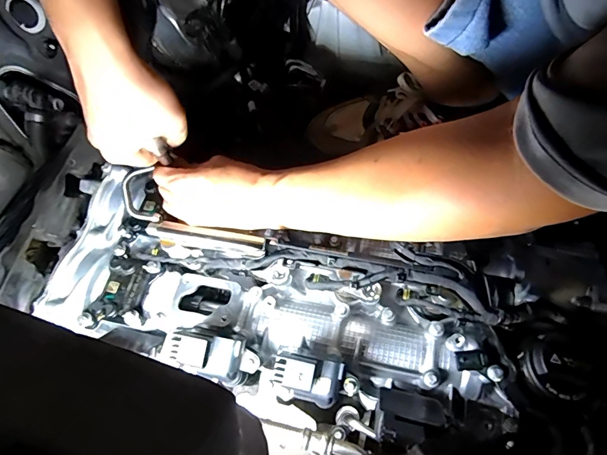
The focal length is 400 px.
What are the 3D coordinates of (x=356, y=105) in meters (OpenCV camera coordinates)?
(0.070, -0.160, 0.516)

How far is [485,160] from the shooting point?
19.6 cm

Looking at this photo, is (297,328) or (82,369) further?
(297,328)

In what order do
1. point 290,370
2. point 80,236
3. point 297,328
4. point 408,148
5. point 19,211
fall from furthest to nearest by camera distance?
point 19,211, point 80,236, point 297,328, point 290,370, point 408,148

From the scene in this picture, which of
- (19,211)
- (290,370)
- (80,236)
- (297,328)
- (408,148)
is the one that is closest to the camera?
(408,148)

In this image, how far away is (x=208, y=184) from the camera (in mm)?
372

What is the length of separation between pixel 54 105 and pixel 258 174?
0.410 meters

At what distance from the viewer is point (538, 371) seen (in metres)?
0.304

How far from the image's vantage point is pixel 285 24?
0.596 metres

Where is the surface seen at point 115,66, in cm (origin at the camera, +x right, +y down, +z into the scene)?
(-13.6, -11.7, 29.2)

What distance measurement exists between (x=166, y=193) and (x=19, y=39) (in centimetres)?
35.5

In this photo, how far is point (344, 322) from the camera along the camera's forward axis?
1.255 ft

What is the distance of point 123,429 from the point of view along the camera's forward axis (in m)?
0.191

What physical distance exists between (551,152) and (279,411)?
0.303 m

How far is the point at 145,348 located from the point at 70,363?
0.210 m

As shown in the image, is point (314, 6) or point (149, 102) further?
point (314, 6)

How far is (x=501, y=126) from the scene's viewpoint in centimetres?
20.3

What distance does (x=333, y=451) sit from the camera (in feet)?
0.941

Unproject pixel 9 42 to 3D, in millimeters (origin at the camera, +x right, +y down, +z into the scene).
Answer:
(-385, -243, 531)

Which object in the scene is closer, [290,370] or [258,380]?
[290,370]

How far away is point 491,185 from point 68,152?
420mm

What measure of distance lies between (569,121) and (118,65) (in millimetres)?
287

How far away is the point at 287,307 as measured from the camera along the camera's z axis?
0.403 metres
